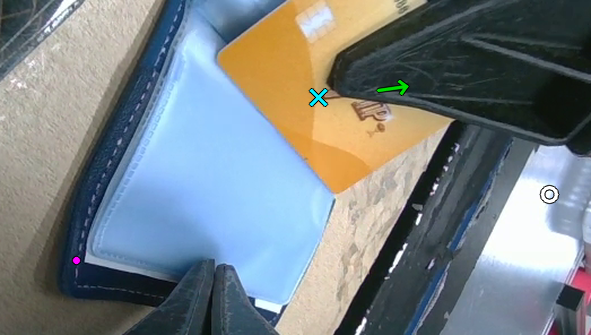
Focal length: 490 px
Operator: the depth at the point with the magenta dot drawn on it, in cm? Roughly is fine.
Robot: 11
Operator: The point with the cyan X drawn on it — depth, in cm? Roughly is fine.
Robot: 15
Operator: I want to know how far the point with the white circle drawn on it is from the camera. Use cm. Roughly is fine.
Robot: 48
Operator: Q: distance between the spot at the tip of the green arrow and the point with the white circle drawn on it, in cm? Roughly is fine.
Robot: 40
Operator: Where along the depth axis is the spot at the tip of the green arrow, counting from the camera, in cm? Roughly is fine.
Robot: 15
